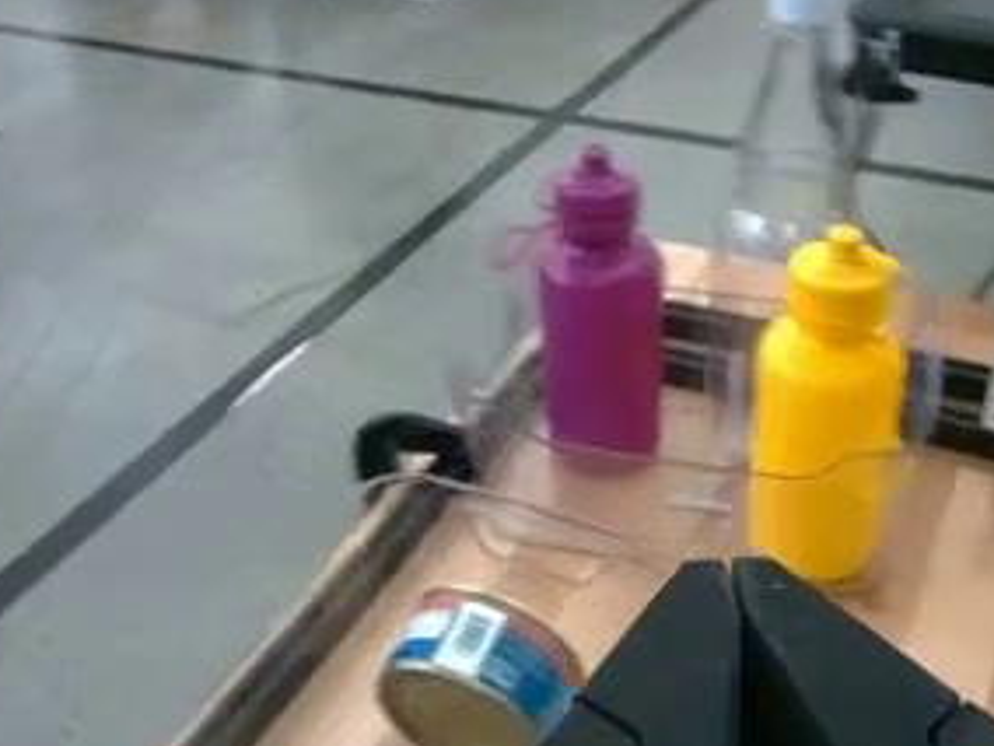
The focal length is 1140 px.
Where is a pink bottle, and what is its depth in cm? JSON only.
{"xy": [600, 288], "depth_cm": 61.6}
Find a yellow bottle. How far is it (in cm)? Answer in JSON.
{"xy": [834, 358], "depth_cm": 53.9}
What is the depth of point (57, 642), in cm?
172.5
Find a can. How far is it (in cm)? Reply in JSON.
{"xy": [484, 670], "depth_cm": 46.8}
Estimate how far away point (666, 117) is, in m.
3.306
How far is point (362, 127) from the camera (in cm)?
327.8
